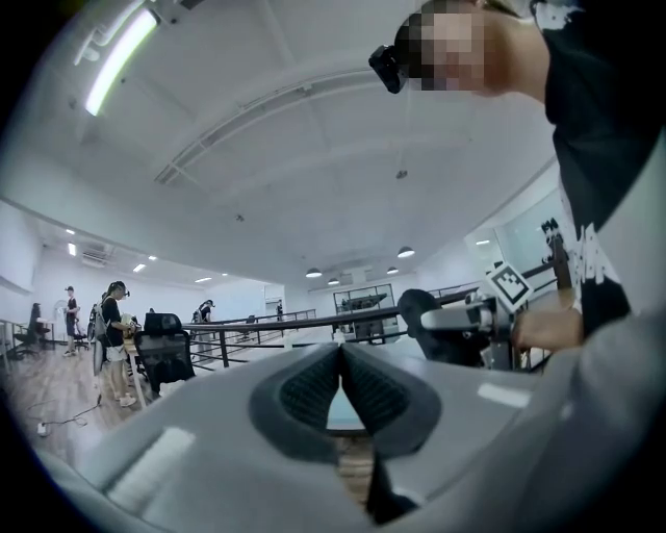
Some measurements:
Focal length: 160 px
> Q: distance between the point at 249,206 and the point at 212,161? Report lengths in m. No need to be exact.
The vector from the point at 249,206 to the point at 212,161 has a length of 1.48 m.
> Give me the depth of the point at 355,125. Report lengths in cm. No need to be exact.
The depth of the point at 355,125 is 204 cm.
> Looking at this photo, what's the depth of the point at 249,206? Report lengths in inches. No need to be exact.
The camera is separated from the point at 249,206 by 136 in.
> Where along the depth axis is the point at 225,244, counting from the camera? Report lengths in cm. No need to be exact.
The depth of the point at 225,244 is 349 cm.
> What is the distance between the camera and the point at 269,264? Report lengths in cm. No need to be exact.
Relative to the camera, the point at 269,264 sits at a depth of 535 cm.
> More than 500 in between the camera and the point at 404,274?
No.
